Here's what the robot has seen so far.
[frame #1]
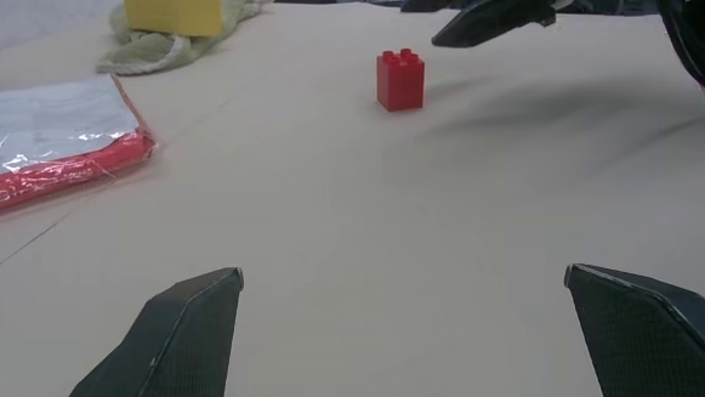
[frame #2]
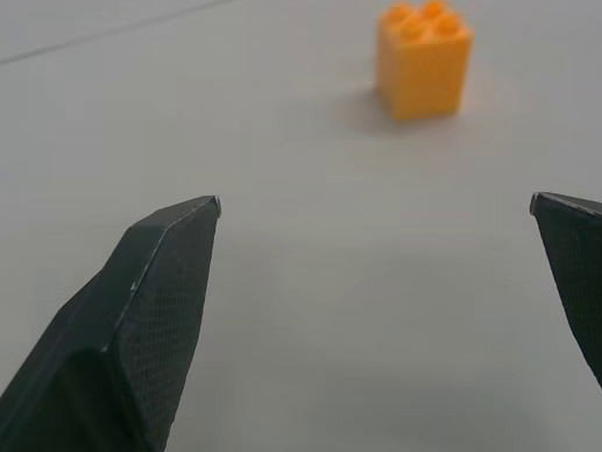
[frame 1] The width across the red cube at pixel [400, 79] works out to 4.0 centimetres.
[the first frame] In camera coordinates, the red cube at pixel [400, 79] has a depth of 38.5 centimetres.
